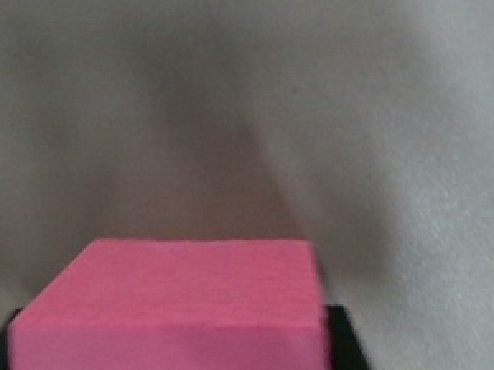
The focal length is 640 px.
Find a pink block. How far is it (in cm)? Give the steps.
Position in the image: (170, 360)
Edges: (10, 364), (326, 364)
Size in the image = 326 - 10 = 316 px
Actual size: about 5.9 cm
Depth = focal length * actual size / size in the image = 640 * 5.9 / 316 = 11.9 cm
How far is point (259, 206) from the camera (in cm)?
17.1
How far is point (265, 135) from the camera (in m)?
0.17
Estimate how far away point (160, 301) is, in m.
0.13
